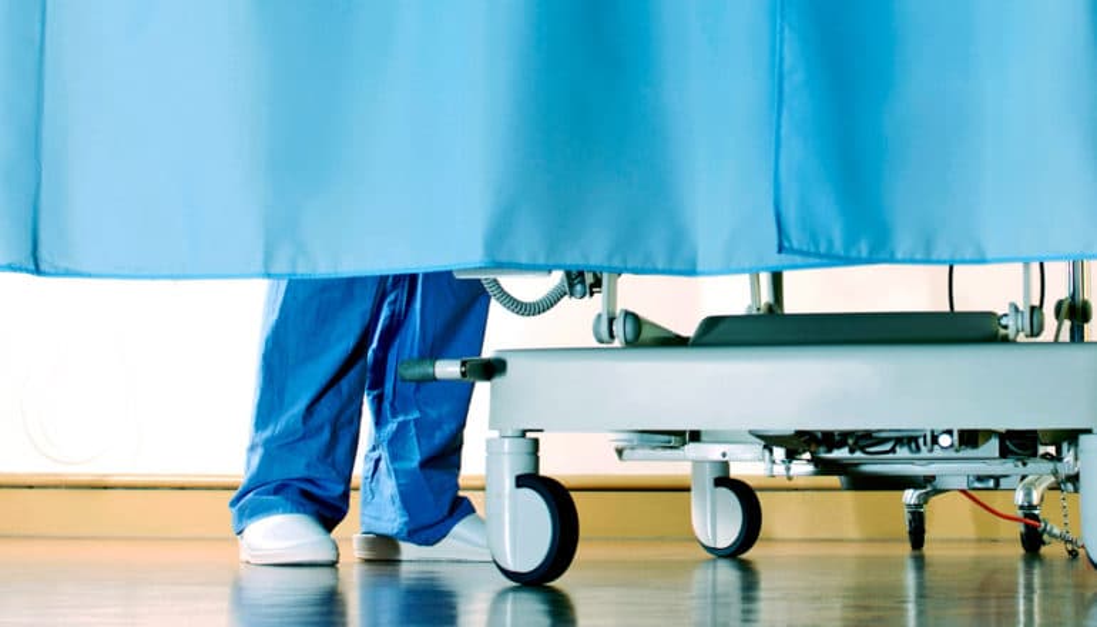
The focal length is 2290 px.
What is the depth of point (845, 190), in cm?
291.6
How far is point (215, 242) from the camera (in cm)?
300.0
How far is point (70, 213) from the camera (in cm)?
304.1
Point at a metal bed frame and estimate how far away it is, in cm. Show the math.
Location: (795, 415)
Edge pixels: (408, 375), (1092, 392)
Size in pixels = √((1092 - 408)² + (392 - 375)²) = 684 px
Real size ≈ 95.1 cm
Depth = focal length · real size / size in pixels = 2290 · 95.1 / 684 = 318.4 cm
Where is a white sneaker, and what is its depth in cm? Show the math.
Location: (438, 552)
Edge pixels: (355, 552), (486, 540)
Size in pixels = √((486 - 355)² + (552 - 540)²) = 132 px
Real size ≈ 22.7 cm
Depth = focal length · real size / size in pixels = 2290 · 22.7 / 132 = 393.8 cm
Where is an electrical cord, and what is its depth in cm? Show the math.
Location: (999, 513)
Edge pixels: (958, 490), (1039, 527)
Size in pixels = √((1039 - 958)² + (527 - 490)²) = 89 px
Real size ≈ 17.2 cm
Depth = focal length · real size / size in pixels = 2290 · 17.2 / 89 = 442.6 cm
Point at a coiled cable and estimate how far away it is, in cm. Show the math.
Location: (522, 304)
Edge pixels: (487, 292), (562, 299)
Size in pixels = √((562 - 487)² + (299 - 292)²) = 75 px
Real size ≈ 11.7 cm
Depth = focal length · real size / size in pixels = 2290 · 11.7 / 75 = 357.2 cm
